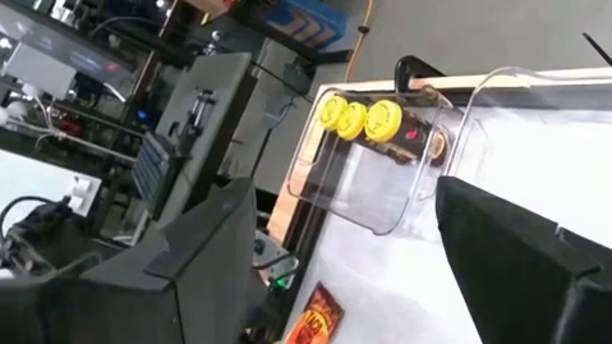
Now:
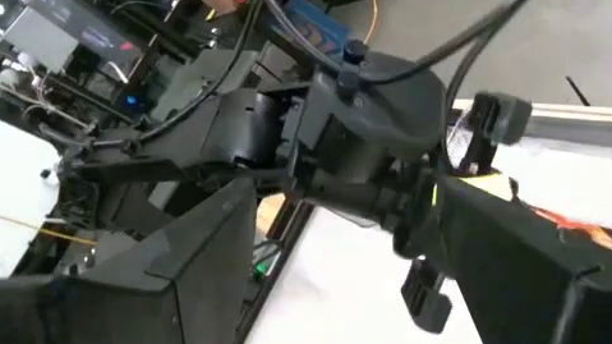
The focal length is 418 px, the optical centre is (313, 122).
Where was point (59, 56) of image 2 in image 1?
[61, 83]
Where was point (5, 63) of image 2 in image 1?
[12, 95]
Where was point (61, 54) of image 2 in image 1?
[62, 80]
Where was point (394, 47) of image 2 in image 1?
[395, 26]
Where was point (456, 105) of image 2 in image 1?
[467, 82]
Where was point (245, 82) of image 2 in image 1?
[241, 86]
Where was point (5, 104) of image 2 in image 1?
[18, 136]
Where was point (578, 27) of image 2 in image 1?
out of view
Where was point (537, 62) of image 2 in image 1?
[546, 19]
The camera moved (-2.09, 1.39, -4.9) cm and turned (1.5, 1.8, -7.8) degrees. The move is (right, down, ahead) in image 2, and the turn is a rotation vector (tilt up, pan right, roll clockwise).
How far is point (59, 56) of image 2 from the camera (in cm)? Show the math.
Same point in image 1: (61, 83)
Lens distortion: small
Without the rotation = (61, 83) rotated by (-1.5, -1.8, 7.8) degrees = (51, 58)
Parallax in x = 51 − 59 = -8 px, too small to triangulate
Depth ≈ 288.4 cm
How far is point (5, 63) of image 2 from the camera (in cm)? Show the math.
Same point in image 1: (12, 95)
Lens distortion: small
Without the rotation = (12, 95) rotated by (-1.5, -1.8, 7.8) degrees = (-2, 63)
Parallax in x = -2 − 5 = -7 px, too small to triangulate
Depth ≈ 290.1 cm
